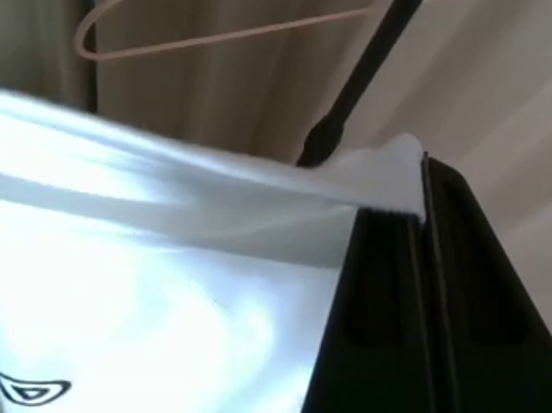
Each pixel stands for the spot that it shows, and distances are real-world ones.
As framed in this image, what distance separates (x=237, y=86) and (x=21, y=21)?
1.466 ft

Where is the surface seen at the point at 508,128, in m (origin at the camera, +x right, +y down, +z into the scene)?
(0.324, -0.108, 0.719)

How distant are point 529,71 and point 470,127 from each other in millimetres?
136

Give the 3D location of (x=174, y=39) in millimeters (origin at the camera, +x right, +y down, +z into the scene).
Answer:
(-162, -276, 942)

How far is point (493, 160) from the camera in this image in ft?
2.60

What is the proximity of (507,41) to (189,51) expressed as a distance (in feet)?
1.68

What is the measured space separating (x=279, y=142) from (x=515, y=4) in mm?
512

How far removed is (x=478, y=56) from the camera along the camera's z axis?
0.67 metres

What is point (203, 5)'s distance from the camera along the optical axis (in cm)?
80.6

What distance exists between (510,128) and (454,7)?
190 millimetres

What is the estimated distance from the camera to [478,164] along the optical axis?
0.81 m

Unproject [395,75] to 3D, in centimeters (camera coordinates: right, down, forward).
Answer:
(17.4, -19.0, 77.3)

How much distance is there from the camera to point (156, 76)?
3.369ft

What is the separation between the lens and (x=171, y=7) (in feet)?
2.88

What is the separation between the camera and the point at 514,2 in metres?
0.59

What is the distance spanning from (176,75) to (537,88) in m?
0.64

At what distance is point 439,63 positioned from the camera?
720 mm

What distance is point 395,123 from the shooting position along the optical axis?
0.84 meters
